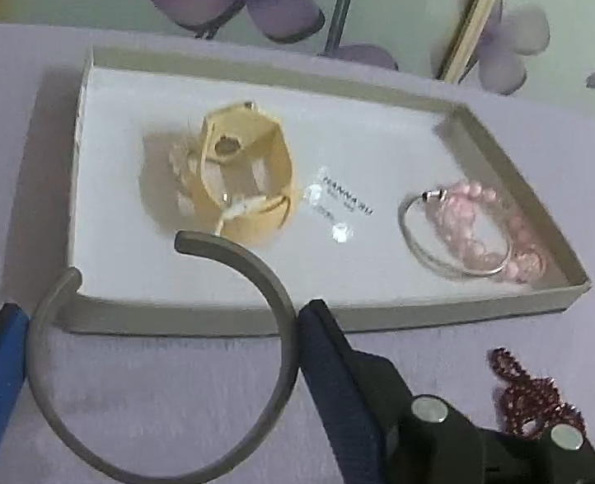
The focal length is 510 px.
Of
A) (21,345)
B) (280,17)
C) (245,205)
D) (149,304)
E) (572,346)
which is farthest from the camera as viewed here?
(280,17)

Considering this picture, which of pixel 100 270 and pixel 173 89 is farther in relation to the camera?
pixel 173 89

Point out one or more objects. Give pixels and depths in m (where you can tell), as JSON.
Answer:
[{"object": "tray", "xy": [332, 313]}, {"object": "pink bead bracelet", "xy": [484, 227]}, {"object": "cream watch", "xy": [241, 173], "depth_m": 0.284}]

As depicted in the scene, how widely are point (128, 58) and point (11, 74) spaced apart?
84 mm

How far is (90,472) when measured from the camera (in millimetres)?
154

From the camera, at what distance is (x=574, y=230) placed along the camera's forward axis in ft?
1.262

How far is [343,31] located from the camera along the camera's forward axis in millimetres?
807

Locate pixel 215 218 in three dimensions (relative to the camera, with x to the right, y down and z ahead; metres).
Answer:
(-0.037, -0.011, 0.229)

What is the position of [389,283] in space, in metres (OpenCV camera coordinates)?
(0.049, 0.022, 0.263)

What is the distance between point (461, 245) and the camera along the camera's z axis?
30.3cm

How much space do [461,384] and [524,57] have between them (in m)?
0.996

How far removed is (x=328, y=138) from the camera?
1.118ft

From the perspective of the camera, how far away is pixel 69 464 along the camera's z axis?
0.501ft

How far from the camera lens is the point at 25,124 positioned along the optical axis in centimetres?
25.9

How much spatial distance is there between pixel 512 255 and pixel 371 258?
11.1cm

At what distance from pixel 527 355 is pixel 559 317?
2.10 inches

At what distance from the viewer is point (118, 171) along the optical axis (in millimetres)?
255

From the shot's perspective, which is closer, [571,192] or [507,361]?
[507,361]
